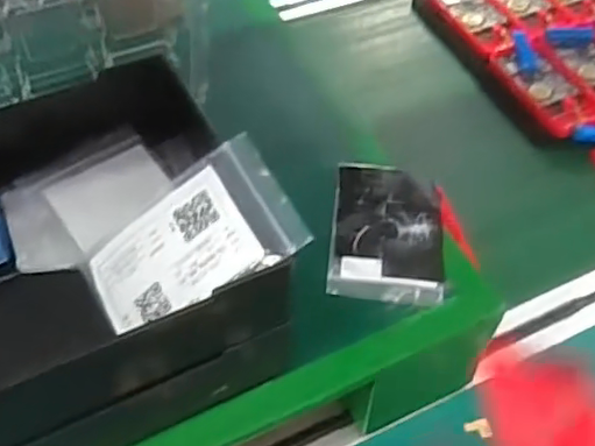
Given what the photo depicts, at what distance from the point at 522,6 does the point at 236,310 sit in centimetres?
50.1

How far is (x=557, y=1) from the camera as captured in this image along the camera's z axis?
766 millimetres

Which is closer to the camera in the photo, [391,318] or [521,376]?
[521,376]

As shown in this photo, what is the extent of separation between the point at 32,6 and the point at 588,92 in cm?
53.4

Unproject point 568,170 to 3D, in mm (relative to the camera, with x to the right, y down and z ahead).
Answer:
(252, -49, 640)

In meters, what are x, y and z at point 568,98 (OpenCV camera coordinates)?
(0.262, -0.120, 0.667)

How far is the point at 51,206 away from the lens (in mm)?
371

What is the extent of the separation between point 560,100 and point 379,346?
1.247 ft

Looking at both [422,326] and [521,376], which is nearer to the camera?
[521,376]

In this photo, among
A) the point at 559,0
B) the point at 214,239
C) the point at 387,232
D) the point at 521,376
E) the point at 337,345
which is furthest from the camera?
the point at 559,0

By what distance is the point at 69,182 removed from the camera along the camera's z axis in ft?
1.232

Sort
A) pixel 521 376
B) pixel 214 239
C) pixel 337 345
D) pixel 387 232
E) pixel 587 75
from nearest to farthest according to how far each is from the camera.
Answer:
pixel 214 239
pixel 521 376
pixel 337 345
pixel 387 232
pixel 587 75

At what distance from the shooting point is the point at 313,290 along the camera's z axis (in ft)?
1.372

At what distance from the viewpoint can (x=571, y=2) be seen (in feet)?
2.505

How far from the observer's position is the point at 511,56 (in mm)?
708

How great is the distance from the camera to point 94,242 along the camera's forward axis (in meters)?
0.362

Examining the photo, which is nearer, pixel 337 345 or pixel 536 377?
pixel 536 377

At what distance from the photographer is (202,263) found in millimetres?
321

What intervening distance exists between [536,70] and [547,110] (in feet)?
0.167

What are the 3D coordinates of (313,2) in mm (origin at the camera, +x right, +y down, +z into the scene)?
(18, -241, 768)

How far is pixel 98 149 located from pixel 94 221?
4.4 centimetres

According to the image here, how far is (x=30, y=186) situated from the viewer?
1.232 feet

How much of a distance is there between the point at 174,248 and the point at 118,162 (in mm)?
85
